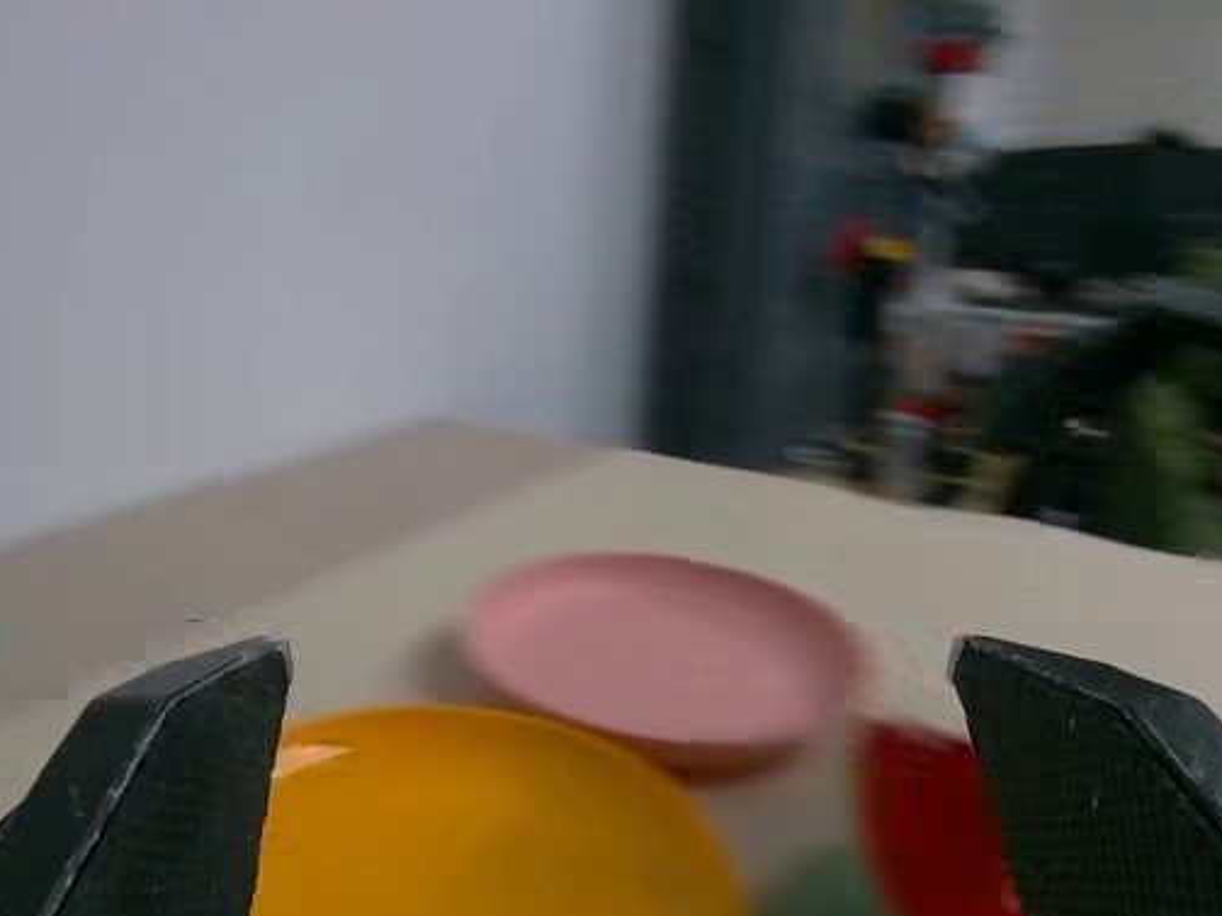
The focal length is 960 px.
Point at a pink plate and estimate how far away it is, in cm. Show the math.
Pixel: (664, 659)
Endpoints: (497, 580), (837, 725)
Size in the image = √((837 - 497)² + (725 - 580)²) = 370 px
Actual size ≈ 18.1 cm
Distance = focal length · actual size / size in the image = 960 · 18.1 / 370 = 47.0 cm
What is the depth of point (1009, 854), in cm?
9.2
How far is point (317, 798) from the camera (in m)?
0.34
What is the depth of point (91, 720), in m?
0.07
